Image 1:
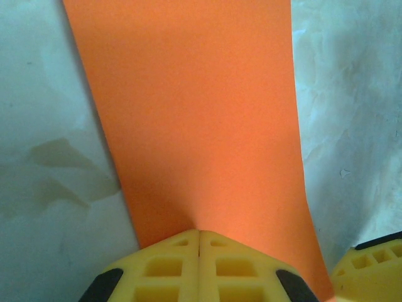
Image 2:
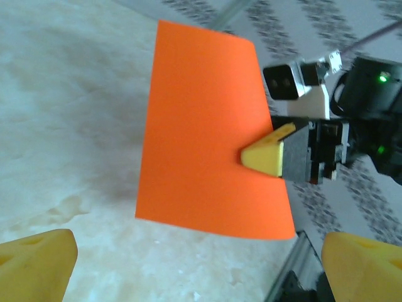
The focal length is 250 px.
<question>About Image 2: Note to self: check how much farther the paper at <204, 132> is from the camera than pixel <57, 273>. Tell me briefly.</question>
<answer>Along the optical axis, the paper at <204, 132> is offset behind pixel <57, 273> by 13.4 cm.</answer>
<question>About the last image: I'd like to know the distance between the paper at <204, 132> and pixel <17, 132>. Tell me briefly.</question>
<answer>A straight line from the paper at <204, 132> to pixel <17, 132> would be 21.4 cm long.</answer>
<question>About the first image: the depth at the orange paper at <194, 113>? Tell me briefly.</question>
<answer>Along the camera's viewing axis, the orange paper at <194, 113> is 8.8 cm out.</answer>
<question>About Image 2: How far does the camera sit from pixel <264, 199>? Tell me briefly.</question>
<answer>Pixel <264, 199> has a depth from the camera of 24.1 cm.</answer>
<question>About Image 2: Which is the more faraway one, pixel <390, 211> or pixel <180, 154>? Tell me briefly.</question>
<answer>Looking at pixel <390, 211> and pixel <180, 154>, the one further back is pixel <390, 211>.</answer>
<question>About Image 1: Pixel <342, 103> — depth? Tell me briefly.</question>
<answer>Pixel <342, 103> is at a depth of 15.8 cm.</answer>
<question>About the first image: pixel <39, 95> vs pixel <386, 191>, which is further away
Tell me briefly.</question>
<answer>Ranking pixel <39, 95> and pixel <386, 191> by depth, the farther comes out as pixel <386, 191>.</answer>
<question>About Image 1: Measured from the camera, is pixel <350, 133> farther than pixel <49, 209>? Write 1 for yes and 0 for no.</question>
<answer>1</answer>
